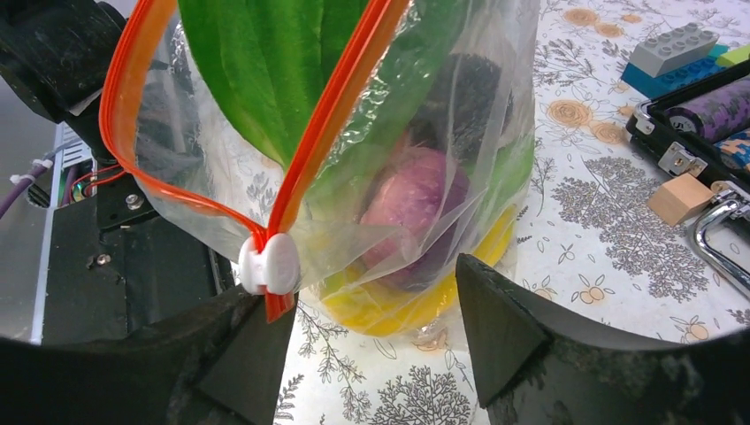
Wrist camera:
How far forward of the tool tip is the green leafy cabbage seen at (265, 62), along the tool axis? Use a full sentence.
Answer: Looking down the gripper's axis, the fingertips are behind the green leafy cabbage seen at (265, 62) by 1 inch.
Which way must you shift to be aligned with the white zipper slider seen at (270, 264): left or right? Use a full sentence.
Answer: In the photo, the white zipper slider seen at (270, 264) is found to the left of the gripper.
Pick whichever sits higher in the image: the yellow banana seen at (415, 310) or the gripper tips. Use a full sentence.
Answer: The gripper tips are higher in the image.
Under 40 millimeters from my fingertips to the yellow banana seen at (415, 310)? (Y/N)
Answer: N.
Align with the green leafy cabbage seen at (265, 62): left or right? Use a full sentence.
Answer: The green leafy cabbage seen at (265, 62) lies to the gripper's left.
